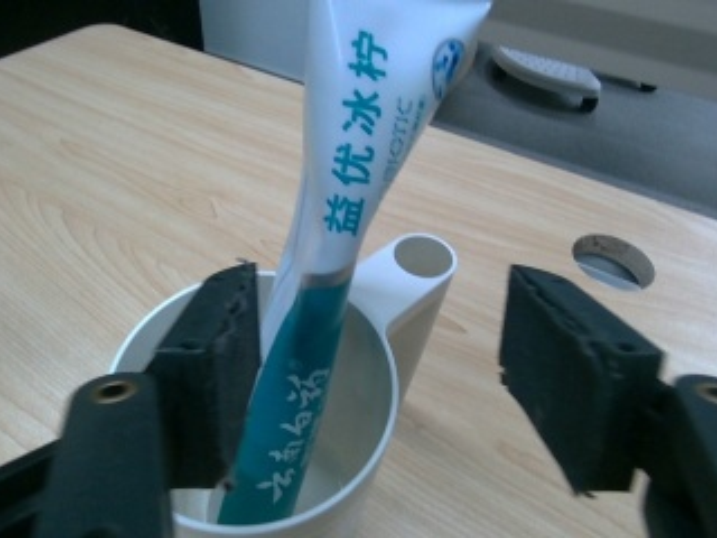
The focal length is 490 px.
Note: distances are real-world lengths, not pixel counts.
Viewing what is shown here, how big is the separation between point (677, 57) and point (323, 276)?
1338 mm

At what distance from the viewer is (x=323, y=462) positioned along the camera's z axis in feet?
0.64

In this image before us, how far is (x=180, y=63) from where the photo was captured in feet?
1.51

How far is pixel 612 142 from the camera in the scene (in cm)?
161.8

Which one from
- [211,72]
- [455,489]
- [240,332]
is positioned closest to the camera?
[240,332]

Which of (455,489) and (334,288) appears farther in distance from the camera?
(455,489)

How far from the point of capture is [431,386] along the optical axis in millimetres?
240

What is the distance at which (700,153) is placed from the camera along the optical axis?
5.297 ft

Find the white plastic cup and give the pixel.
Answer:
(393, 337)

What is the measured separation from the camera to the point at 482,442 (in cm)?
22.2

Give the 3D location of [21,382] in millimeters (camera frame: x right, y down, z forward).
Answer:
(-159, 53, 222)

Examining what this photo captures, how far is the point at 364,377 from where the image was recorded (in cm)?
14.8

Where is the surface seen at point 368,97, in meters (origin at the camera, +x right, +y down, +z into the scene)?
(0.002, -0.028, 0.078)

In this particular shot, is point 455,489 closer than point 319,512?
No

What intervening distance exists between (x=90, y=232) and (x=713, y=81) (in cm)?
131.7

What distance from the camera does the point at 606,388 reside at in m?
0.07

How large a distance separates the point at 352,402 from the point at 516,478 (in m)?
0.10

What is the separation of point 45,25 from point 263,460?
1725mm

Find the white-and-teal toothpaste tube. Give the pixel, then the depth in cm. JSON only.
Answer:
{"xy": [359, 225], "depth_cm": 8.5}
